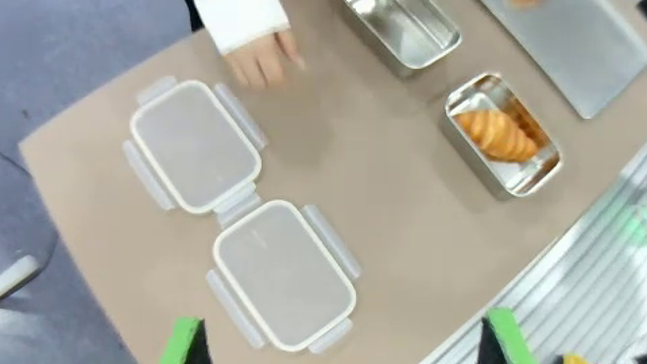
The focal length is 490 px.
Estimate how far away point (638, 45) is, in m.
0.889
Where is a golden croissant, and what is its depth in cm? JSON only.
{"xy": [489, 128], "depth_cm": 71.3}
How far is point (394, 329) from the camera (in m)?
0.643
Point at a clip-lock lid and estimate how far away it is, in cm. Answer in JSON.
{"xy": [188, 136], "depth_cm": 66.9}
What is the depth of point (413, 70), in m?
0.713
